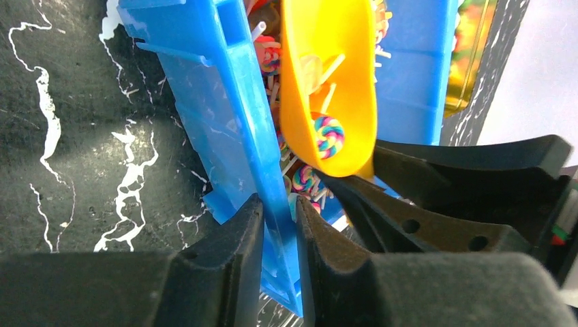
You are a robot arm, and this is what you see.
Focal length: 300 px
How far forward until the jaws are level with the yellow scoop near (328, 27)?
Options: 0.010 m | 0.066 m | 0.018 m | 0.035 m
0.066 m
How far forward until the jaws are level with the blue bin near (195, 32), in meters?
0.015 m
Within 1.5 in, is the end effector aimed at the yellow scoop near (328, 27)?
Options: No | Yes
No
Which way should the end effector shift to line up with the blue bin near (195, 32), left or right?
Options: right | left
left
